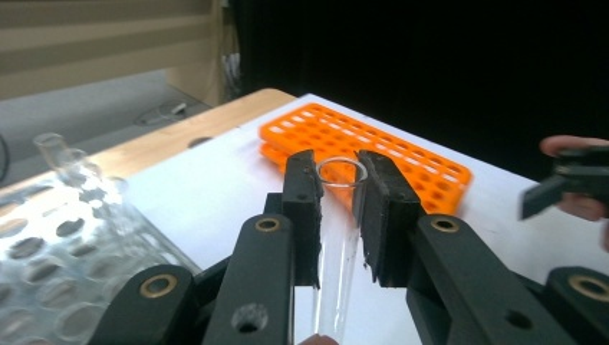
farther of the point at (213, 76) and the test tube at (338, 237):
point at (213, 76)
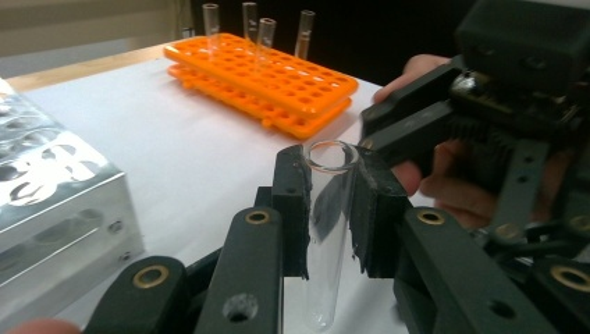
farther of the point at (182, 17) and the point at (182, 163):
point at (182, 17)
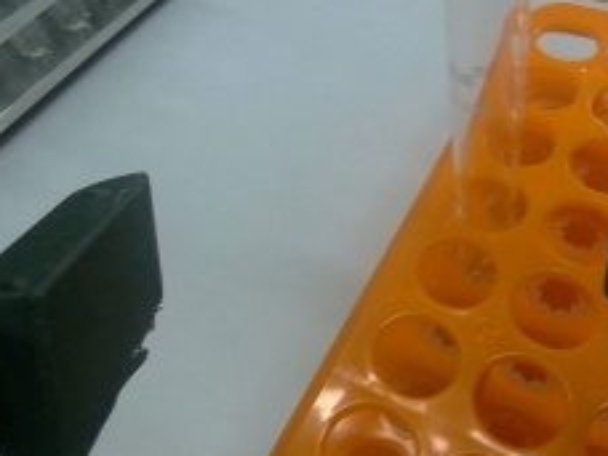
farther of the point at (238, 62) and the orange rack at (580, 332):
point at (238, 62)
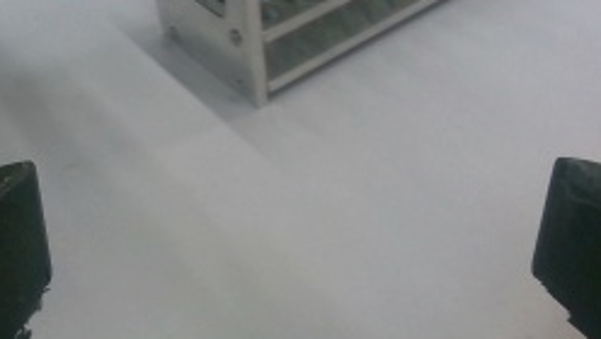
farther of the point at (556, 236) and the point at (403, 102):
point at (403, 102)
